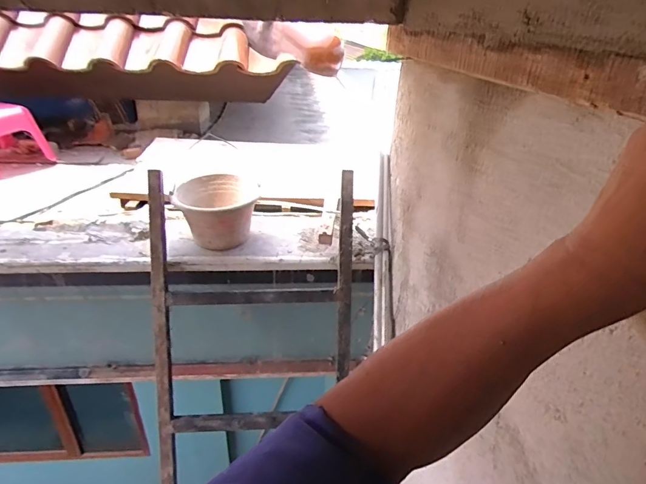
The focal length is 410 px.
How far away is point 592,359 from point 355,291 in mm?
964

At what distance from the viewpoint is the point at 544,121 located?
0.498m

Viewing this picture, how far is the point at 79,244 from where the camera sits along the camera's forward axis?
1.227 meters

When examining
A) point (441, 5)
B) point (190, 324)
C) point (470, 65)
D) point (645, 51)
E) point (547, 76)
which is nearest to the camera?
point (645, 51)

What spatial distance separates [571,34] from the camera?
397 mm

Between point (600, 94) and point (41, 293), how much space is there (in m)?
1.411

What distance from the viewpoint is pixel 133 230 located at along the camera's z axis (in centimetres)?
119.2

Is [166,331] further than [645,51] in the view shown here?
Yes

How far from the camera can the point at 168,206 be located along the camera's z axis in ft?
4.109

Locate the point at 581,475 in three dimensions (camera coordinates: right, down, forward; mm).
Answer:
(283, 256, 452)

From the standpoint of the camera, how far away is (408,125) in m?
1.026

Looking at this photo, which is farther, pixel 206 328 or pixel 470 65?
pixel 206 328

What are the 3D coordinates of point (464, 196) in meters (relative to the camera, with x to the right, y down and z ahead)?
(0.247, -0.080, 0.720)

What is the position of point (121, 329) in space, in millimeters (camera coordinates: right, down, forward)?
(-719, 310, 1467)

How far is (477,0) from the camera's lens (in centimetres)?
58.0

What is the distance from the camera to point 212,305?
128.1 cm

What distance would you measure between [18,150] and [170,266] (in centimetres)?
117.7

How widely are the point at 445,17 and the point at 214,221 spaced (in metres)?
0.770

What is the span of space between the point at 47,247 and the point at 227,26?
118.3 cm

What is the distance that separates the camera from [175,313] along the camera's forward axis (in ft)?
3.995

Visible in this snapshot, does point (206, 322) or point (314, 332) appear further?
point (314, 332)

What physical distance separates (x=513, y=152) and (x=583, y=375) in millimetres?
300

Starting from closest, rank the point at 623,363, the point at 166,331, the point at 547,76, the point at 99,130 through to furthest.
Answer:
the point at 623,363 → the point at 547,76 → the point at 166,331 → the point at 99,130
